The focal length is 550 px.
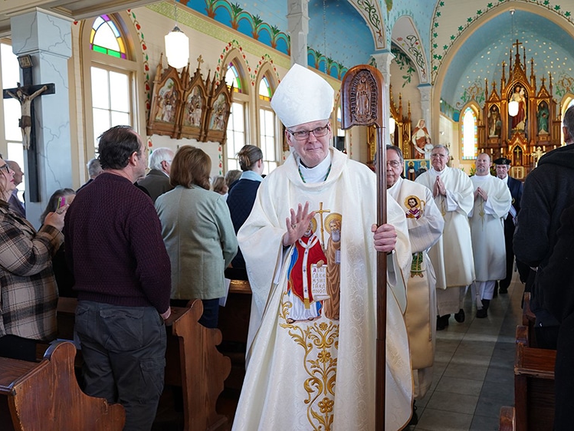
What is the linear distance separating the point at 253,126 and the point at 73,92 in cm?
462

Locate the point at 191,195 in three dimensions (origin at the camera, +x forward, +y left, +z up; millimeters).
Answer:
(3521, 601, 124)

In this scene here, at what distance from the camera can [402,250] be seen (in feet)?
7.81

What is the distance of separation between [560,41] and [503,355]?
15.1 metres

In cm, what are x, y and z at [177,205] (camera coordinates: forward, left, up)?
(354, 70, 6)

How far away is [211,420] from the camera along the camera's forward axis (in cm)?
324

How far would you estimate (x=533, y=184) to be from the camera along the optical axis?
2372mm

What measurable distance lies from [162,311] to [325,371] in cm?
79

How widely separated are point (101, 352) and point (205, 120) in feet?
26.1

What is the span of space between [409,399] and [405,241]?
68 cm

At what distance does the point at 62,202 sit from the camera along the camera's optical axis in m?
3.20

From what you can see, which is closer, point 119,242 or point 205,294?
point 119,242

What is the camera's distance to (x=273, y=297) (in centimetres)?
247

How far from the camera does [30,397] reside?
201 centimetres

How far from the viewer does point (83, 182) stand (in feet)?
27.2

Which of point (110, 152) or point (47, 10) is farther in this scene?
point (47, 10)

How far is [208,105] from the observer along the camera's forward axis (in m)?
10.1

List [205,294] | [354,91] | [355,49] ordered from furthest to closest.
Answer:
[355,49]
[205,294]
[354,91]

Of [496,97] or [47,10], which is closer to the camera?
[47,10]

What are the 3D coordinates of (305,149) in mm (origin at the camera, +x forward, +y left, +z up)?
(2454, -83, 292)

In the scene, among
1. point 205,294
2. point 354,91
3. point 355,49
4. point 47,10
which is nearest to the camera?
point 354,91

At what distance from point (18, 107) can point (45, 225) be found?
5.16 meters

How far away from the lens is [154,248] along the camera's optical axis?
243 cm
